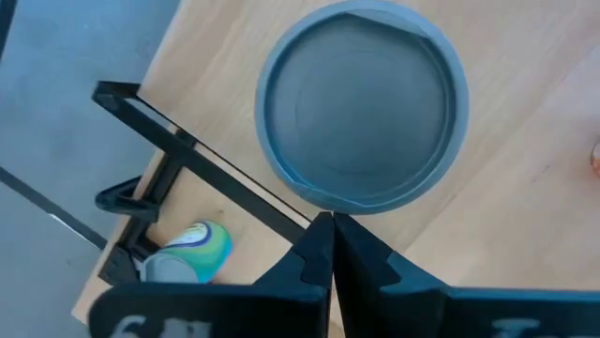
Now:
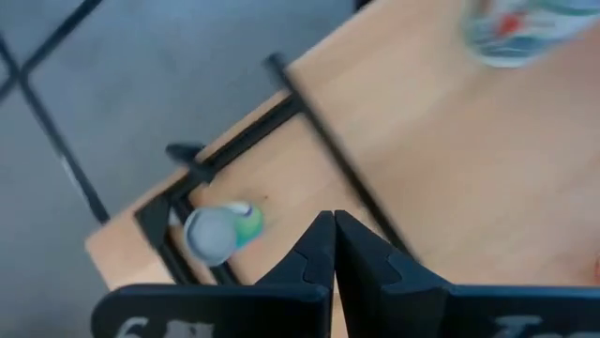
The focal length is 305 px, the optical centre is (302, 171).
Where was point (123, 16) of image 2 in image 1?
[36, 50]
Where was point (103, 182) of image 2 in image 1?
[98, 222]
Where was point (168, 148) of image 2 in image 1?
[99, 201]
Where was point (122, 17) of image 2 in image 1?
[35, 51]
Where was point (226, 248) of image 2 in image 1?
hidden
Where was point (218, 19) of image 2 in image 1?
[134, 16]
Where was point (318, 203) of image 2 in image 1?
hidden
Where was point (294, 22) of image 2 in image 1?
out of view
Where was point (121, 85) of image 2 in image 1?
[70, 123]
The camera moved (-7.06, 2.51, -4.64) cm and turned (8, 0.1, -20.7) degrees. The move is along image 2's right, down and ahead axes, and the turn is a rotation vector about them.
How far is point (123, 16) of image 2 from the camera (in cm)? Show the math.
Match in image 1: (36, 50)
Lens distortion: small
With the camera's turn undone = (36, 50) rotated by (-8, -0.1, 20.7) degrees = (101, 17)
Shift in x = 101 - 123 = -22 px
Pixels from centre = 101 - 302 = -201 px
Depth = (focal length × move right - pixels from centre × move ahead) / shift = (305 × (-7.06) - (-201) × (-4.64)) / (-22) = (-2153.3 - 932.64) / (-22) = -3085.94 / (-22) = 140.3 cm
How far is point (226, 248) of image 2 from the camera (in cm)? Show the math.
Match in image 1: hidden, so can't triangulate
Depth by eye ≈ 33.8 cm
